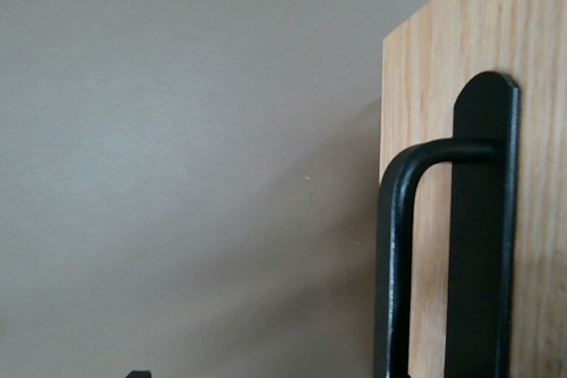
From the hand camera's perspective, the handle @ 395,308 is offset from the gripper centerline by 3.8 centimeters up.
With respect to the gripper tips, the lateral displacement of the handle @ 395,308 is 4.1 centimeters right.
